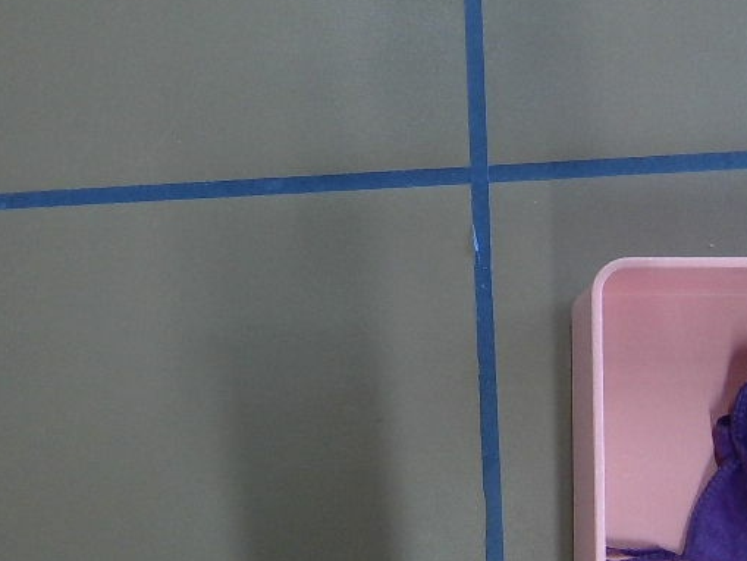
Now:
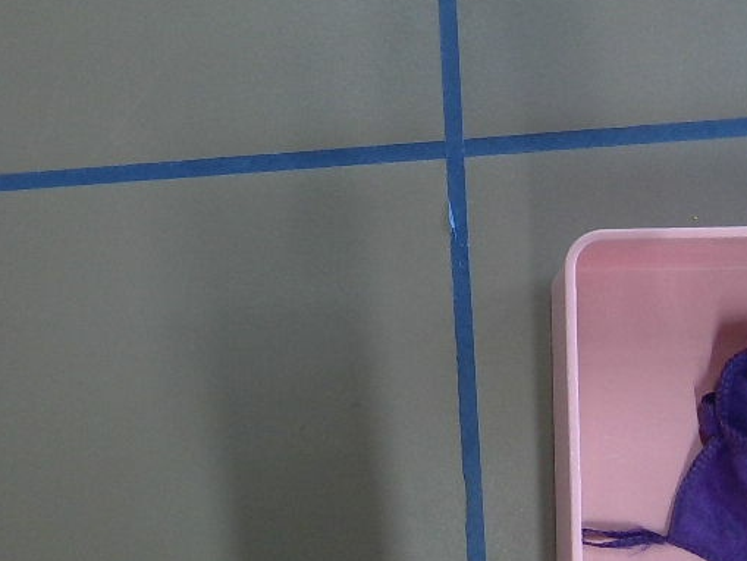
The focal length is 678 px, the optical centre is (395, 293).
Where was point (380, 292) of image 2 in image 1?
[405, 312]
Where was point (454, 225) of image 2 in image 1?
[477, 248]
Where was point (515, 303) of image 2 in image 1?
[536, 324]
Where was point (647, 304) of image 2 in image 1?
[665, 328]
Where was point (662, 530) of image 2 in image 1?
[678, 549]
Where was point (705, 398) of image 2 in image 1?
[720, 421]
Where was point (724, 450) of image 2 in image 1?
[739, 471]
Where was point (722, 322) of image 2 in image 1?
[738, 347]
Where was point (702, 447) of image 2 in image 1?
[717, 468]
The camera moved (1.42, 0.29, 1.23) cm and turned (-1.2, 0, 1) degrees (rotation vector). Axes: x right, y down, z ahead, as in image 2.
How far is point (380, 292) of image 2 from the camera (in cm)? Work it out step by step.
Match in image 1: (405, 312)
Lens distortion: small
With the camera's turn undone = (405, 312) rotated by (1.2, 0, -1) degrees = (405, 298)
Disparity in x = 405 - 380 = 25 px
Pixels from centre = 405 - 395 = 10 px
Depth = (focal length · move right - pixels from centre · move ahead) / disparity = (678 · 1.42 - 10 · 1.23) / 25 = (962.76 - 12.3) / 25 = 950.46 / 25 = 38.0 cm
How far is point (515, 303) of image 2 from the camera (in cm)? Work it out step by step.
Match in image 1: (536, 324)
Lens distortion: small
With the camera's turn undone = (536, 324) rotated by (1.2, 0, -1) degrees = (536, 307)
Disparity in x = 536 - 515 = 21 px
Pixels from centre = 536 - 395 = 141 px
Depth = (focal length · move right - pixels from centre · move ahead) / disparity = (678 · 1.42 - 141 · 1.23) / 21 = (962.76 - 173.43) / 21 = 789.33 / 21 = 37.6 cm
